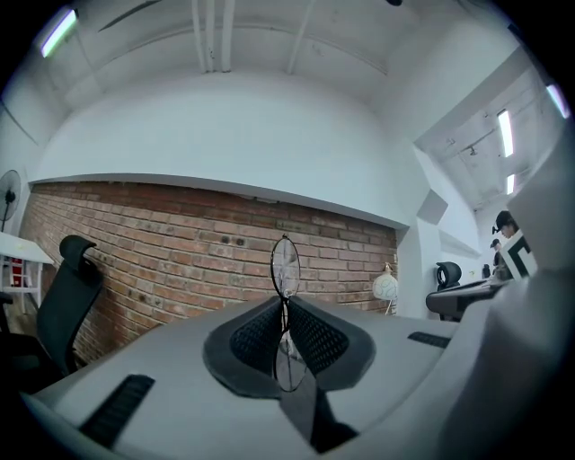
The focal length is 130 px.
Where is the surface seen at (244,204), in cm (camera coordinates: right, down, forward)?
(-19.6, -14.1, 65.0)

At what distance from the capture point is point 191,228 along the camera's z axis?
0.563 m

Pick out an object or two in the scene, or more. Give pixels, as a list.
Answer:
- glasses (284,265)

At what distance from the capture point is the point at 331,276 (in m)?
0.662

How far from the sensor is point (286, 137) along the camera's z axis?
650 mm

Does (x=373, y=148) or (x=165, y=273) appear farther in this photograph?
(x=373, y=148)

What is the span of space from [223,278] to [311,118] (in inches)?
43.54

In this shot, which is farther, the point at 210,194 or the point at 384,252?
the point at 384,252

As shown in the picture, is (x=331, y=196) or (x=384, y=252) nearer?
(x=331, y=196)

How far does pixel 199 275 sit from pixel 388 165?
141.7 centimetres

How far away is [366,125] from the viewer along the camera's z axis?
937 mm

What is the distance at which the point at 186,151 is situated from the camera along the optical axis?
506 mm

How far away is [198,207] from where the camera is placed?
591mm

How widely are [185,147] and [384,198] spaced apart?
44.85 inches

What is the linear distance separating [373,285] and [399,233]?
20.79 inches

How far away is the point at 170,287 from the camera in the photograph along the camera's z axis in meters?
0.478

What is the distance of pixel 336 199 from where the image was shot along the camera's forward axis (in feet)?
2.023

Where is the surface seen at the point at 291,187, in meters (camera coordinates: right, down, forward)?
(0.032, -0.200, 0.576)
